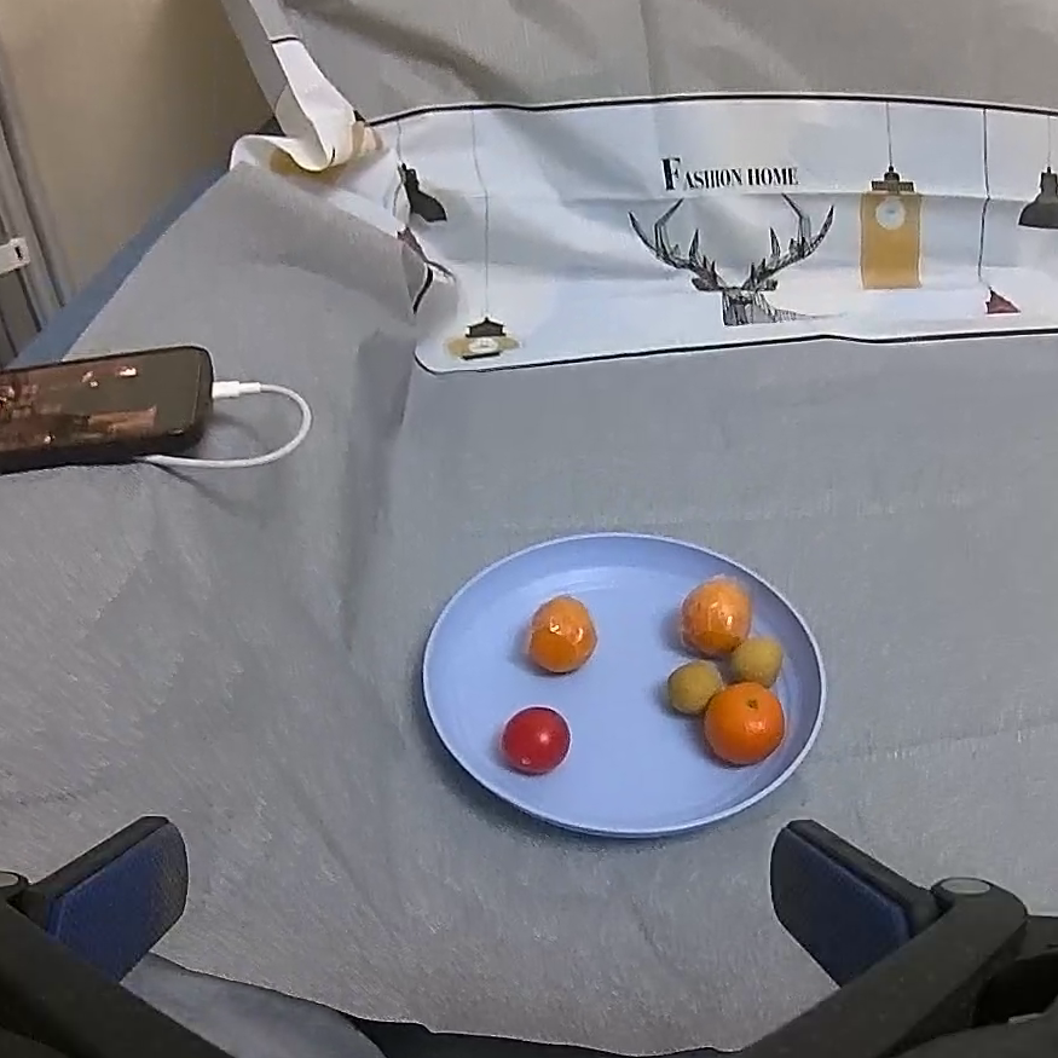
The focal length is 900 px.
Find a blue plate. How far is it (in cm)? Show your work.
Pixel: (475, 698)
Endpoints: (422, 686), (826, 686)
Span in the image = 826 − 422 = 404 px
Actual span ≈ 20.2 cm
Distance = focal length × actual span / span in the image = 900 × 20.2 / 404 = 45.0 cm
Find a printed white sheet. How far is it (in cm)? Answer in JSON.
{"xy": [874, 262], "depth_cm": 75.4}
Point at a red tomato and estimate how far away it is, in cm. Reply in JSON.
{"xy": [536, 740], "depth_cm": 41.3}
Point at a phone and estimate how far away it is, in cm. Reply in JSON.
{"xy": [48, 416], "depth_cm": 37.4}
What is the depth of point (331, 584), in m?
0.452
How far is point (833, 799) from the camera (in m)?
0.405
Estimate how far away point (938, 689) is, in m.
0.445
